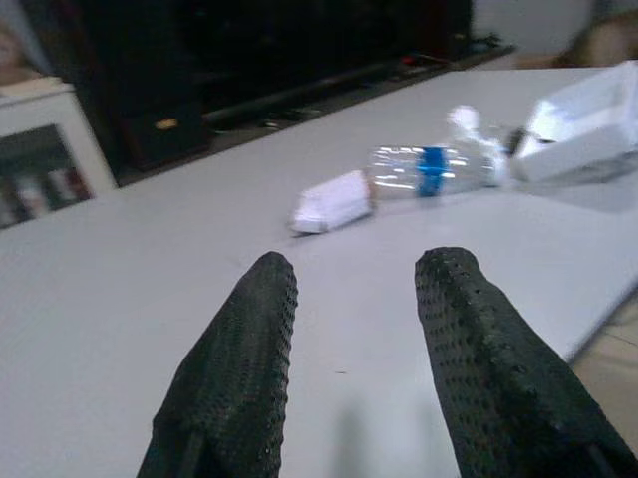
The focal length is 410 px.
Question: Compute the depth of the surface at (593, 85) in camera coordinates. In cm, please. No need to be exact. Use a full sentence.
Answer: The camera sees the surface at (593, 85) at a depth of 45 cm.

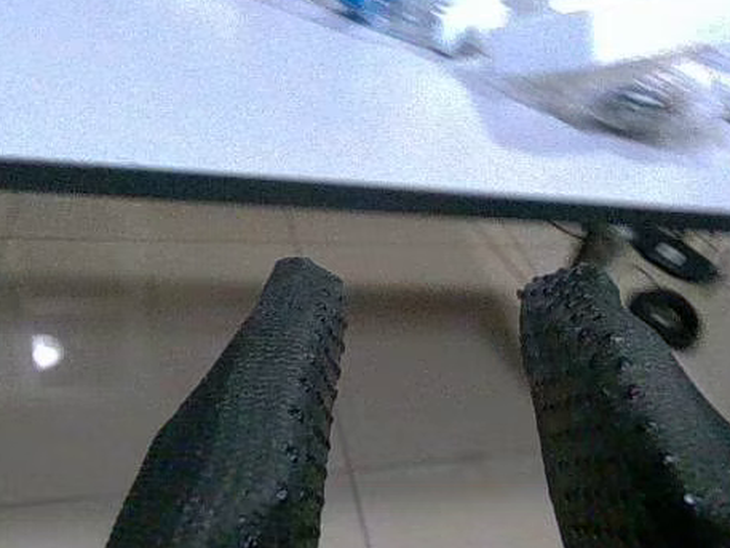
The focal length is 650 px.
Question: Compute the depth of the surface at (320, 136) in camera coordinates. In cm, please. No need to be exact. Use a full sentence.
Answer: The camera sees the surface at (320, 136) at a depth of 29 cm.

